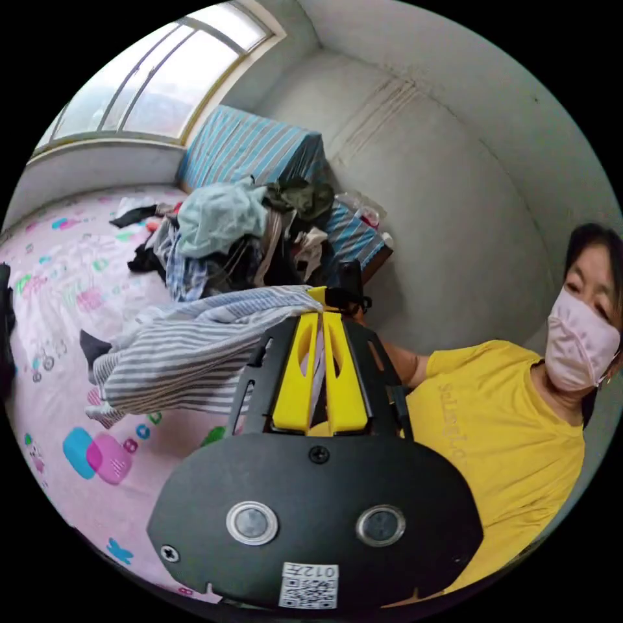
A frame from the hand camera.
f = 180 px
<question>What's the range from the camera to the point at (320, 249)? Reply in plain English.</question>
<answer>I'd say 133cm.</answer>
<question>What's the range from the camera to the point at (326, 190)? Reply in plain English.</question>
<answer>I'd say 128cm.</answer>
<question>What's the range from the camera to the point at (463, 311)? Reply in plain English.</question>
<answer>I'd say 162cm.</answer>
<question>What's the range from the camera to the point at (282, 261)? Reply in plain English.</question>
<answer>I'd say 112cm.</answer>
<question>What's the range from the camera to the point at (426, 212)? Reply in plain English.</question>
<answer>I'd say 140cm.</answer>
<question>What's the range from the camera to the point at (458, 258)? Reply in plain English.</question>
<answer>I'd say 144cm.</answer>
